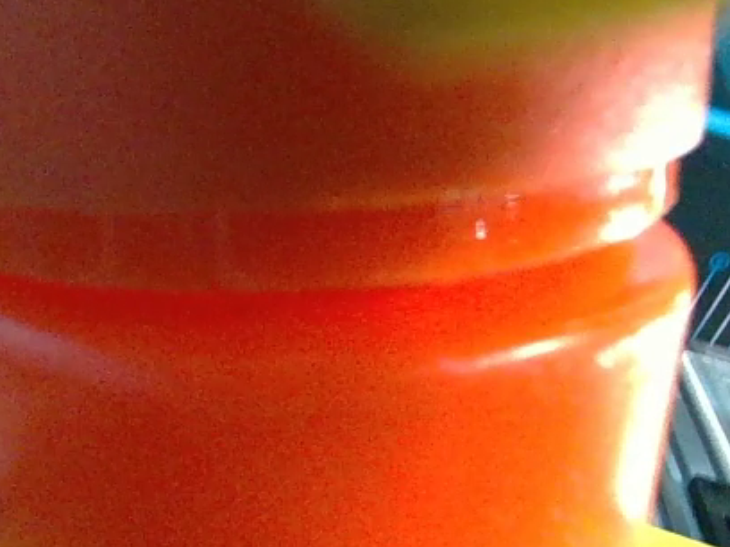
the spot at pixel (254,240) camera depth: 51 millimeters.
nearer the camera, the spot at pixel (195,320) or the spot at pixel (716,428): The spot at pixel (195,320).
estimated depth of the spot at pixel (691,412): 612 millimeters.
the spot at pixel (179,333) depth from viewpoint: 50 millimeters.
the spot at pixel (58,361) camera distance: 51 millimeters.
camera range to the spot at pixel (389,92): 46 millimeters.
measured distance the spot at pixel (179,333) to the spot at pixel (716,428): 633 millimeters.
